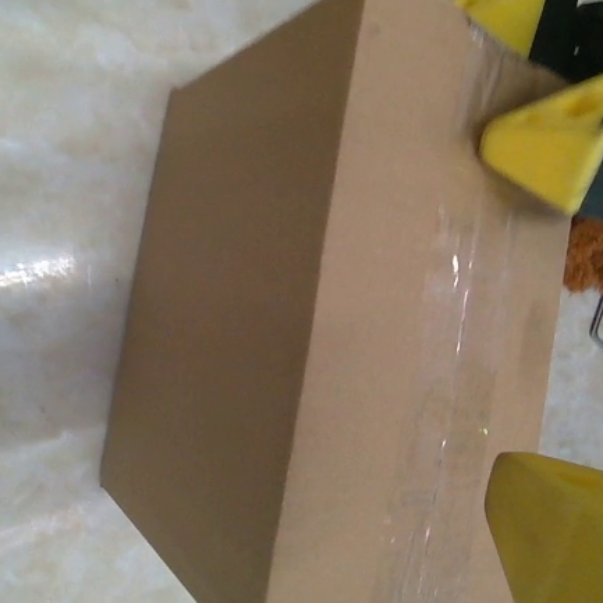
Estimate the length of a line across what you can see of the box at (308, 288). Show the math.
Actual span ≈ 20.5 cm
Opposite edges: (137, 259), (553, 331)
Apparent span = sqrt((553 - 137)^2 + (331 - 259)^2) = 422 px
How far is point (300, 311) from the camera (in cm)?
17.6
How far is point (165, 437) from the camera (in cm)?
24.4
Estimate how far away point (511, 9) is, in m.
0.238
